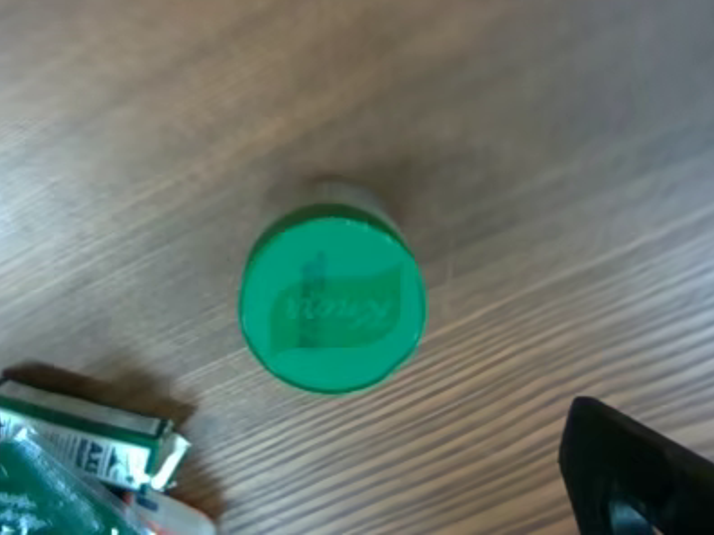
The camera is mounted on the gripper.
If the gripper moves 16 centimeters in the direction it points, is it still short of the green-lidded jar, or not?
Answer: nope
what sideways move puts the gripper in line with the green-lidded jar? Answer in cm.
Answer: 1.8 centimeters right
